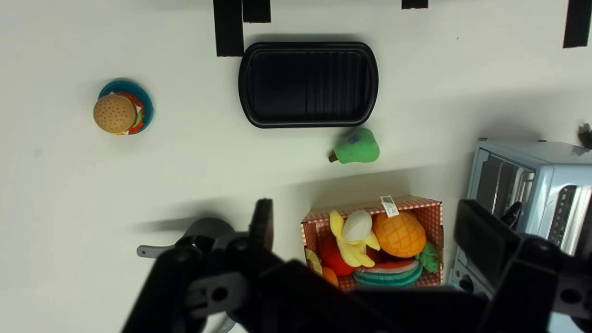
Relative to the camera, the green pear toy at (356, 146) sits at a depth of 0.636 meters.
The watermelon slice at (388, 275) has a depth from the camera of 0.648 meters.
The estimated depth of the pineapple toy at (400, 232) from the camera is 0.616 meters.
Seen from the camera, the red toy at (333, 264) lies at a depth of 0.666 meters.
